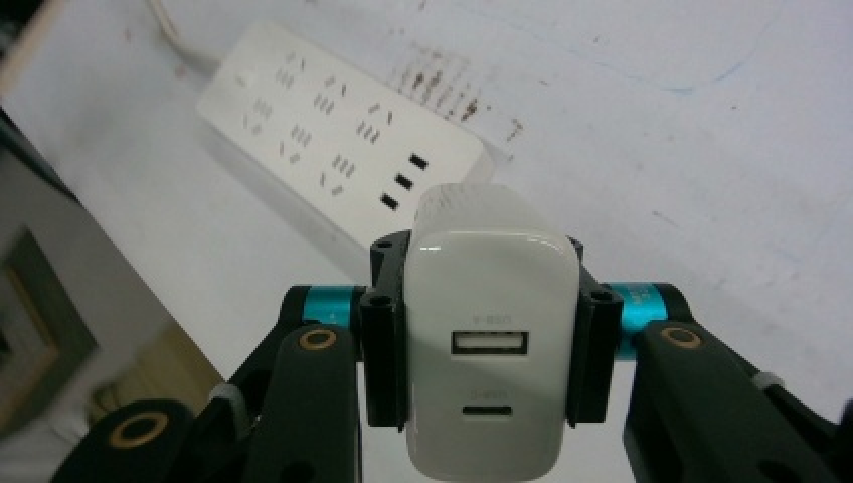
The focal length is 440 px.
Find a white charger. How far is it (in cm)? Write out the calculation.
Location: (493, 266)
Opposite edges: (407, 333), (572, 333)
Span in the image = 572 - 407 = 165 px
Actual span: about 3.0 cm
Distance from the camera = focal length * actual span / span in the image = 440 * 3.0 / 165 = 8.0 cm
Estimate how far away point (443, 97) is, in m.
0.284
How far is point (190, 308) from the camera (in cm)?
31.3
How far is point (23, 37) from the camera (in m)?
0.482
